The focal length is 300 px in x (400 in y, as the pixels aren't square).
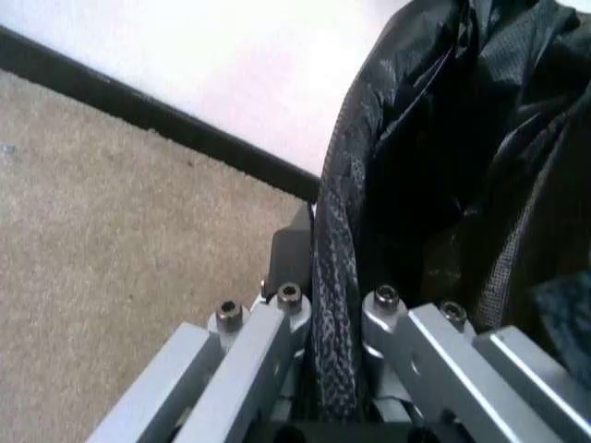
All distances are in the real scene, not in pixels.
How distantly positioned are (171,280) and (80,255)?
4.44 inches

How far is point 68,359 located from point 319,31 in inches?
17.81

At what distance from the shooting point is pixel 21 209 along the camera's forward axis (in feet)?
1.218

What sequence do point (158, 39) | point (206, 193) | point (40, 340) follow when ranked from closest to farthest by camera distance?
1. point (40, 340)
2. point (158, 39)
3. point (206, 193)

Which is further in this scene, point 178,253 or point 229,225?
point 229,225

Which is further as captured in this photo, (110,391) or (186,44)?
(186,44)

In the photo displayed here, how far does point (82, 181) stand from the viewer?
427mm

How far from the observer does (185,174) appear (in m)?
0.521

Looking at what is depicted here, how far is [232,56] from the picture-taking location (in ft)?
1.533

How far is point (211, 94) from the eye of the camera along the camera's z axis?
501 mm

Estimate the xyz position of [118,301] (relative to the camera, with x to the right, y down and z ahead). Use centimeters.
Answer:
(-22.4, 7.2, 37.7)

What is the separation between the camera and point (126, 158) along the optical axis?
479 millimetres

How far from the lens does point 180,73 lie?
0.479 m

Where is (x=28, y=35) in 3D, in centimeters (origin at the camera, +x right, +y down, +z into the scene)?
(-39.4, -21.1, 43.7)

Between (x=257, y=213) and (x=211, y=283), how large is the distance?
0.149 metres

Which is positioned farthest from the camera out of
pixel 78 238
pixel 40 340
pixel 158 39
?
pixel 158 39

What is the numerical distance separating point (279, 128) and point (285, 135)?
0.051 feet

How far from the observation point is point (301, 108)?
0.520 m

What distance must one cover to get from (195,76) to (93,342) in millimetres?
324

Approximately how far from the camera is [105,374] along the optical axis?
33.4 centimetres

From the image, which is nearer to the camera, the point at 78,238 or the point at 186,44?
the point at 78,238

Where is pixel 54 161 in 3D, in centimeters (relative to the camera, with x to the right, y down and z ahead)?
(-34.2, -6.9, 42.1)

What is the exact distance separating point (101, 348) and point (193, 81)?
12.73 inches
